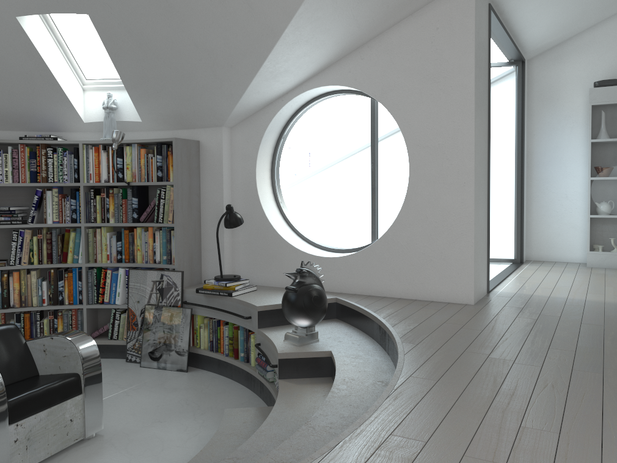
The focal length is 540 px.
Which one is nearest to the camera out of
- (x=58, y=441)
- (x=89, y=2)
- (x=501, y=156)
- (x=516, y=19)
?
(x=58, y=441)

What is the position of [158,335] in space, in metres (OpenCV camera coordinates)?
(-1.34, 0.92, 4.86)

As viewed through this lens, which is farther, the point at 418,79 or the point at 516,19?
the point at 516,19

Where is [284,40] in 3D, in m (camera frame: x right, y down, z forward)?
(-0.17, -1.37, 3.83)

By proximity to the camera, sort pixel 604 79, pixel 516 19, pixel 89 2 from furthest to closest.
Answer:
pixel 604 79
pixel 516 19
pixel 89 2

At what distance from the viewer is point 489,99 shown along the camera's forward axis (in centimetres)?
445

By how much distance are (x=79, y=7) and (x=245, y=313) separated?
2.65 metres

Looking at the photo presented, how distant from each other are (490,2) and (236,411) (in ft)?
12.3

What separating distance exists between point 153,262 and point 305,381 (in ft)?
7.36

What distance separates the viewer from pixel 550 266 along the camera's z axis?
20.4ft

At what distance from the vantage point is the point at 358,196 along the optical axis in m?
24.9

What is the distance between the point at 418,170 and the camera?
4250 millimetres

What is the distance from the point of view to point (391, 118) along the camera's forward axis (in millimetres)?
51732

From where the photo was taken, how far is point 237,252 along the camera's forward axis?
5.15 metres

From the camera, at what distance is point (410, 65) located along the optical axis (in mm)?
4223

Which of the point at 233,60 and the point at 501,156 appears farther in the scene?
the point at 501,156

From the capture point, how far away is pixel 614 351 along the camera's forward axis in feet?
9.50

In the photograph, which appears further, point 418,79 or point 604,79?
point 604,79

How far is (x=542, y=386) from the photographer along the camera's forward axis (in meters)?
2.38

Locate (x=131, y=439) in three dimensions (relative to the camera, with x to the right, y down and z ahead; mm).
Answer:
(-1122, 1314, 3462)

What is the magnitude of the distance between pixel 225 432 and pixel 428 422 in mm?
1524

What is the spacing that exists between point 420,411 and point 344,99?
115 ft

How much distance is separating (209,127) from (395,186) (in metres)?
37.1
